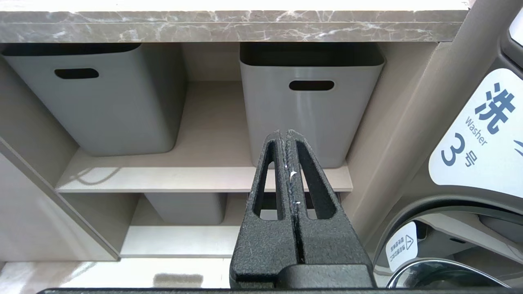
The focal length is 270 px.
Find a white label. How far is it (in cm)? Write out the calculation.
Location: (402, 244)
Endpoints: (394, 233), (411, 259)
Size in the image = √((411 − 394)² + (259 − 233)²) = 31 px
Actual size ≈ 4.8 cm
Distance = focal length × actual size ÷ size in the image = 270 × 4.8 ÷ 31 = 41.8 cm
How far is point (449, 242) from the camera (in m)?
0.31
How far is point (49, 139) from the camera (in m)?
0.61
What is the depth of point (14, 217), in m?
0.69
